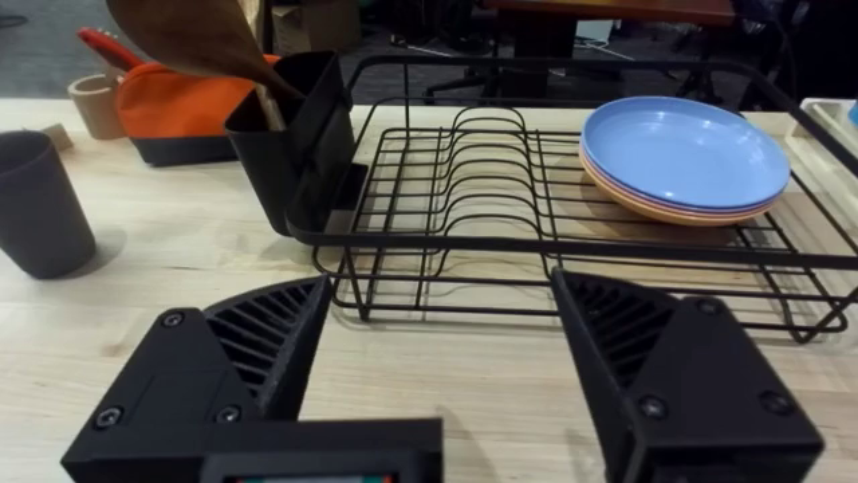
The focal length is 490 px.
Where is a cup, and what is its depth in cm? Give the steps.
Position in the image: (46, 234)
Edge pixels: (47, 136), (47, 278)
Size in the image = 278 - 136 = 142 px
Real size ≈ 11.5 cm
Distance = focal length × real size / size in the image = 490 × 11.5 / 142 = 39.7 cm
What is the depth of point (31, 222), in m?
0.37
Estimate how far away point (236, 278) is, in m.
0.40
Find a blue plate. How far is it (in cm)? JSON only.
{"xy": [675, 146], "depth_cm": 48.3}
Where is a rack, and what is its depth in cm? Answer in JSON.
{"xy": [484, 209], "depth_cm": 46.5}
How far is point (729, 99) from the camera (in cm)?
223.7
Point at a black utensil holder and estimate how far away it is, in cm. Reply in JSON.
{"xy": [296, 160], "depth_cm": 34.8}
